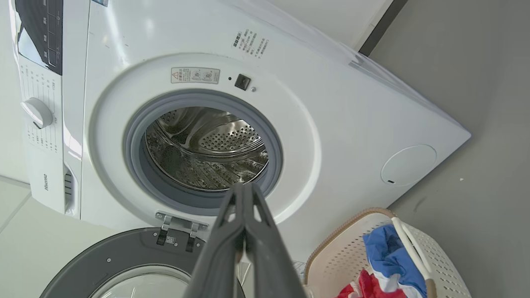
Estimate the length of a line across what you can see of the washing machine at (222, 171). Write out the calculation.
Physical size ≈ 91.4 cm
Endpoints: (29, 178), (437, 165)
Size in the image = √((437 - 29)² + (178 - 165)²) = 408 px
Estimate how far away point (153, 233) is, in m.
0.614
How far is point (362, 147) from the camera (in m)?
0.481
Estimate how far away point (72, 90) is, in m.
0.418
